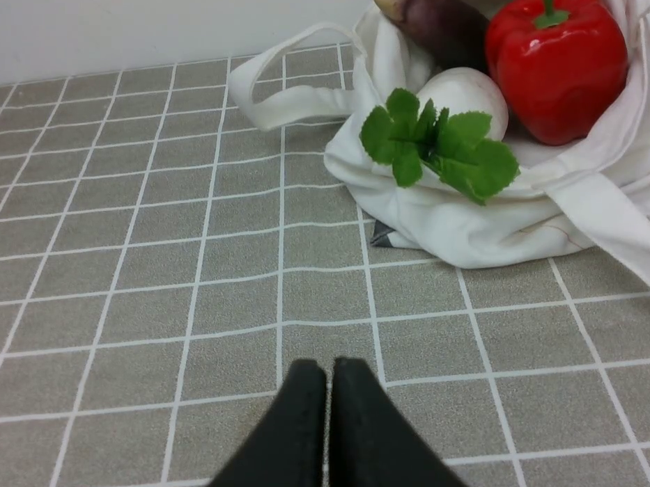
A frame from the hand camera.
the point at column 540, row 277 depth estimate (centimeters): 32.6
the point at column 90, row 138 depth (centimeters): 48.0
depth of the point at column 122, row 225 (centimeters): 39.4
the point at column 75, row 195 range from camera (centimeters): 42.3
